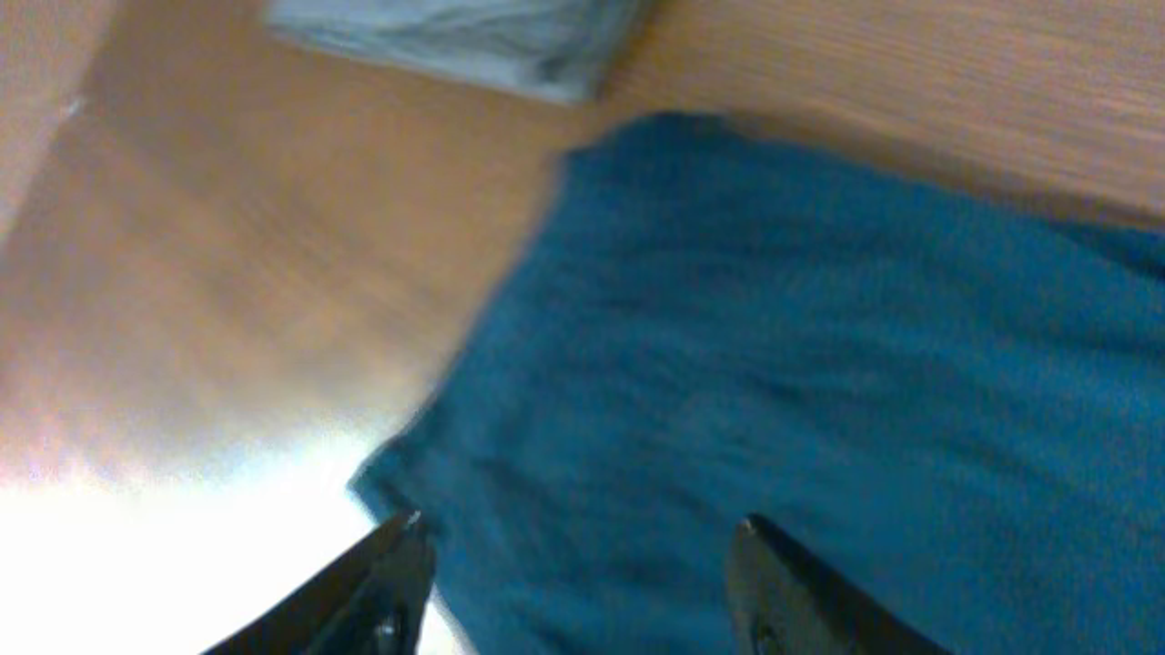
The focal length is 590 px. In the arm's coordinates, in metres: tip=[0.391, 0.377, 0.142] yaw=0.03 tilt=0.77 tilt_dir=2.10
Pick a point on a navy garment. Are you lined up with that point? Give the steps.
Navy garment: at (794, 339)
Spot straight below the gripper: (736, 499)
Offset right in the image ≈ 0.024 m
Offset up in the image ≈ 0.057 m
Image right, in the arm's axes = (cos(yaw), sin(yaw)) = (cos(0.03), sin(0.03)) = (1.000, 0.030)
Image up, in the arm's axes = (-sin(yaw), cos(yaw)) = (-0.030, 1.000)
Move = offset right · image right + offset up · image up = 0.024 · (1.000, 0.030) + 0.057 · (-0.030, 1.000) = (0.022, 0.058) m
Target = tip + move = (0.391, 0.377) + (0.022, 0.058) = (0.413, 0.435) m
Distance to move = √(0.022² + 0.058²) = 0.062 m
Lined up (within 0.02 m)? 0.062 ≥ 0.02, so no
